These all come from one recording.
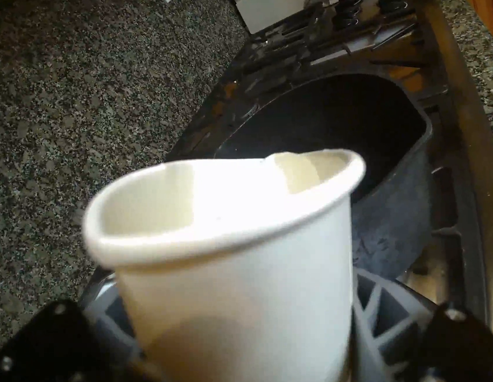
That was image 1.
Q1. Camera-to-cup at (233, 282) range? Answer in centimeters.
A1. The camera is 5.5 cm from the cup at (233, 282).

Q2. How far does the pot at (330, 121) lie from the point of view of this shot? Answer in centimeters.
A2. Roughly 23.7 cm.

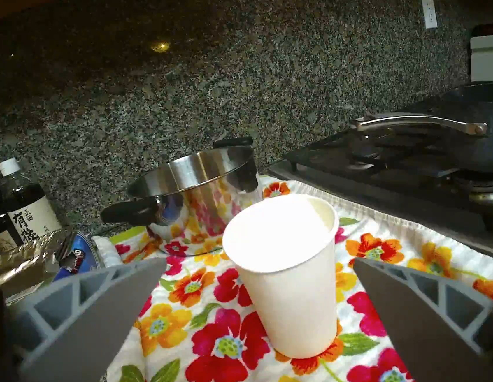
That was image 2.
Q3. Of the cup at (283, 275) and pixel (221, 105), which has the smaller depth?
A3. The cup at (283, 275) is nearer.

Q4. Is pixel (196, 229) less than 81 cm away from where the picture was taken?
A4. Yes

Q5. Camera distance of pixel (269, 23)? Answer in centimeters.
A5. About 61.9 cm.

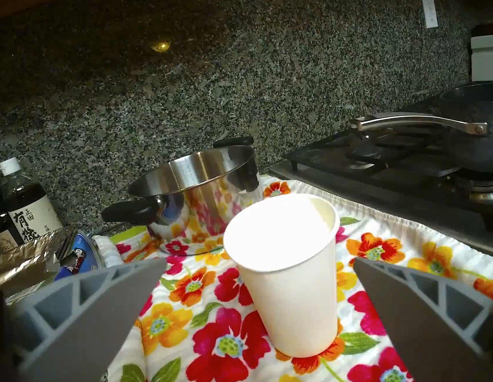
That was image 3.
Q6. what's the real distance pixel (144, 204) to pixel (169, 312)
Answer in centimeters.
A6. Roughly 12.6 cm in a straight line.

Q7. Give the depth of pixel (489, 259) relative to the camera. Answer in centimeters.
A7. Looks like 21.3 cm.

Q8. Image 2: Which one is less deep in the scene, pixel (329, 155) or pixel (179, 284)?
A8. I'd say pixel (179, 284).

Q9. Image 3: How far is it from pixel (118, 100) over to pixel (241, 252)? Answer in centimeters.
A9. Close to 47.8 cm.

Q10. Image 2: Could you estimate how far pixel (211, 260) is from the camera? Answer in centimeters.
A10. About 36.1 cm from the camera.

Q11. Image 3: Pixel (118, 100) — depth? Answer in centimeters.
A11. Estimated at 53.7 cm.

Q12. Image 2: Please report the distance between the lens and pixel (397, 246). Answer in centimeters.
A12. Approximately 29.9 cm.

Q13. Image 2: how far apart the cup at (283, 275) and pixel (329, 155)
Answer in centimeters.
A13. My estimate is 45.1 cm.

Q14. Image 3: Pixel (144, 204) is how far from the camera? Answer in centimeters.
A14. Maybe 33.3 cm.

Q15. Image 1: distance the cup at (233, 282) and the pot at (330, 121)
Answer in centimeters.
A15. Around 21.2 cm.

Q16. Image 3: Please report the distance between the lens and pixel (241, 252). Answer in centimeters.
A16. It's 19.1 cm away.

